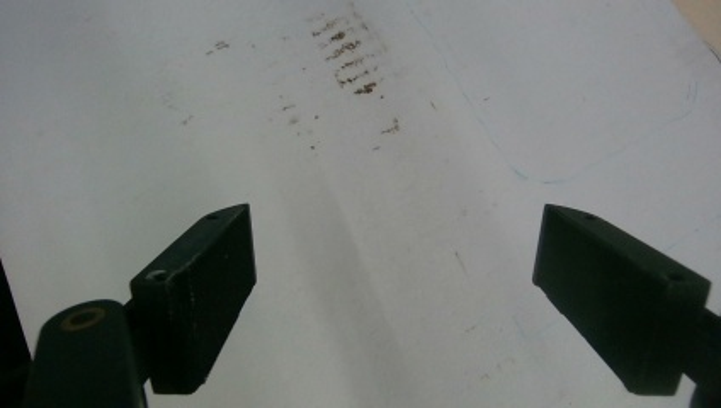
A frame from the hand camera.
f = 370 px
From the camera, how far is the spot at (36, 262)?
0.208 m.
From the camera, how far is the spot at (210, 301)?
0.075 m.
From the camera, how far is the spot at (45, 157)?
0.222 m.
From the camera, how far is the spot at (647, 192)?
0.251 m.
